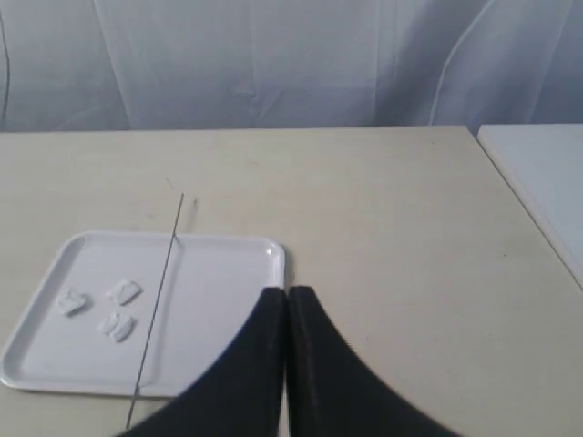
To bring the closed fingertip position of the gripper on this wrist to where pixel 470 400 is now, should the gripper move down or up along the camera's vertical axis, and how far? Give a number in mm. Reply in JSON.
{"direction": "down", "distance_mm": 151}

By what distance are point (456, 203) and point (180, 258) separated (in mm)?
380

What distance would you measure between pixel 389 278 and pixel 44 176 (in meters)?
0.505

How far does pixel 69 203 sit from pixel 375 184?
0.426 meters

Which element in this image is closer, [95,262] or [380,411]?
[380,411]

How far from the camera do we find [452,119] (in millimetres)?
887

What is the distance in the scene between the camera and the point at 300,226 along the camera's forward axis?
586 millimetres

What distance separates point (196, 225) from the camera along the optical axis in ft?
1.909

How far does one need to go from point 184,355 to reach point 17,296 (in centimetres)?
20.5

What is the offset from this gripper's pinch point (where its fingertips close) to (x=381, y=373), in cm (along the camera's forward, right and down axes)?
(31.0, 8.7, 13.4)

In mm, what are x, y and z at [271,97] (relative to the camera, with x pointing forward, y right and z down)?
(840, -34, -192)

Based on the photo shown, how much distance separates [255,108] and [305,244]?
380mm

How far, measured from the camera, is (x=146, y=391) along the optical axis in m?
0.405

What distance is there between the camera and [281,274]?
50.9cm

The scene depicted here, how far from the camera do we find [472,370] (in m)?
0.436

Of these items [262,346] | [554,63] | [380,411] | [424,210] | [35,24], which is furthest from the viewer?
[554,63]

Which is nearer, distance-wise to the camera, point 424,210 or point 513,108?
point 424,210

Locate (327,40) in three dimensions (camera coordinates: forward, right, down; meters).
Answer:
(0.777, 0.064, -0.276)

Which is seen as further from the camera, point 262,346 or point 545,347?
point 545,347

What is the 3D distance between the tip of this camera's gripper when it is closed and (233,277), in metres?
0.403

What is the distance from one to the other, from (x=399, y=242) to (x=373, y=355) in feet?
0.547

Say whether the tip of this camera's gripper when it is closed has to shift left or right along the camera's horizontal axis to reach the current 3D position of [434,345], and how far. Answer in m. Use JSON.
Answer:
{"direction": "right", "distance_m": 0.146}

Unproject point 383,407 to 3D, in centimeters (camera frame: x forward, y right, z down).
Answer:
(6.6, 1.4, 3.0)

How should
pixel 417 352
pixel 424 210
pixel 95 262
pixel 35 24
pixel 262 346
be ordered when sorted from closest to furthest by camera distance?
pixel 262 346 < pixel 417 352 < pixel 95 262 < pixel 424 210 < pixel 35 24

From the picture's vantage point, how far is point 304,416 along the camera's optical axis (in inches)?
2.65

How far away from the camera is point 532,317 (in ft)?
1.592

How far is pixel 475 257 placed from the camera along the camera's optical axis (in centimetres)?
55.2
